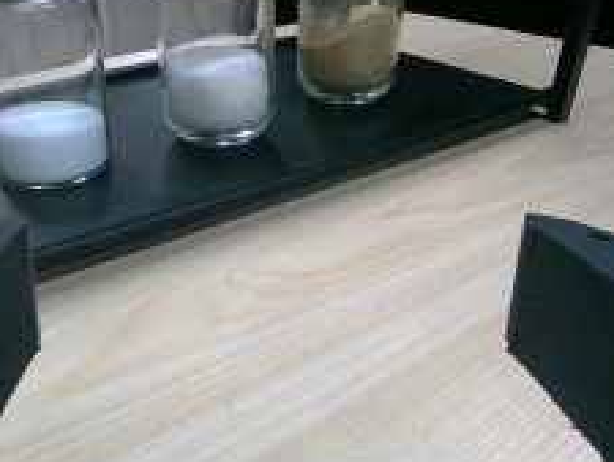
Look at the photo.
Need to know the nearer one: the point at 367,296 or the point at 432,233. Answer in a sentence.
That's the point at 367,296.
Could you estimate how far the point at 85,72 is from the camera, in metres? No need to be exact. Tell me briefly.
0.25m or so.
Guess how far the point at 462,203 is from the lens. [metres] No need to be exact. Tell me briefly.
Close to 0.28m.
